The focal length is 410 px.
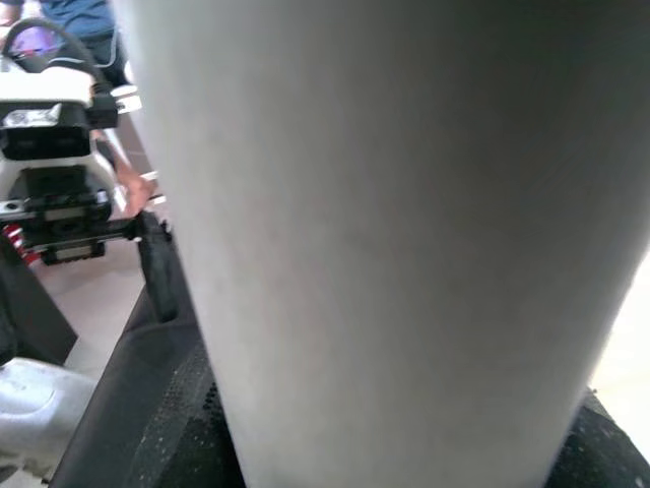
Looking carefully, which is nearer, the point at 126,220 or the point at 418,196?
the point at 418,196

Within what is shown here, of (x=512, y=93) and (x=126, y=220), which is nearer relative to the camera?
(x=512, y=93)

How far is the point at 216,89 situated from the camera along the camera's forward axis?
0.045m

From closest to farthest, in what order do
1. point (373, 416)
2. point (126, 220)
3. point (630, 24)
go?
point (630, 24)
point (373, 416)
point (126, 220)

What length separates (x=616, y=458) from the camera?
0.061 m

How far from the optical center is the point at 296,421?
61 millimetres

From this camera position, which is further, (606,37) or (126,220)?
(126,220)

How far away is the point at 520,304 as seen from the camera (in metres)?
0.049

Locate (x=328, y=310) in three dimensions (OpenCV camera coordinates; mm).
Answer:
(0, 9, 52)

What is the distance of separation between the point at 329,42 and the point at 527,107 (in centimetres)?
2.0

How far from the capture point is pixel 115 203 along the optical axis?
0.257 m

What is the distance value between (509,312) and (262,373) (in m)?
0.034

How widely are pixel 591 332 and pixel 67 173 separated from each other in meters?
0.263

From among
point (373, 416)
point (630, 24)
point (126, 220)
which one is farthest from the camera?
point (126, 220)

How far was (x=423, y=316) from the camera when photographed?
1.97 inches

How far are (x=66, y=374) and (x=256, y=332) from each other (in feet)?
1.285

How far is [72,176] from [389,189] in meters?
0.248

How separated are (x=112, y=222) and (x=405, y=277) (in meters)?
0.259

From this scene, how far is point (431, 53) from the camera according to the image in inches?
1.53

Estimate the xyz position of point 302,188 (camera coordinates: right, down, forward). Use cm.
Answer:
(-0.3, -0.6, 4.6)

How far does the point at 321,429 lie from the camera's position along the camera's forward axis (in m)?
0.060

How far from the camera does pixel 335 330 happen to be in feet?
0.173

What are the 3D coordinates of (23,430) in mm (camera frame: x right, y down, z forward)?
(-245, 155, 335)
